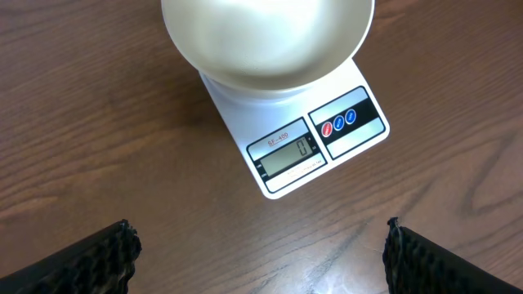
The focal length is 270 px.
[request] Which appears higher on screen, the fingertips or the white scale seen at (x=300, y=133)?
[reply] The white scale seen at (x=300, y=133).
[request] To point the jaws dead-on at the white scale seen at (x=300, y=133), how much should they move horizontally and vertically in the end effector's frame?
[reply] 0.038 m right, 0.036 m down.
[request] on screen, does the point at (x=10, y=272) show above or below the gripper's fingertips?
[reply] Below.
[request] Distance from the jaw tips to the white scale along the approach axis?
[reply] 0.181 m.
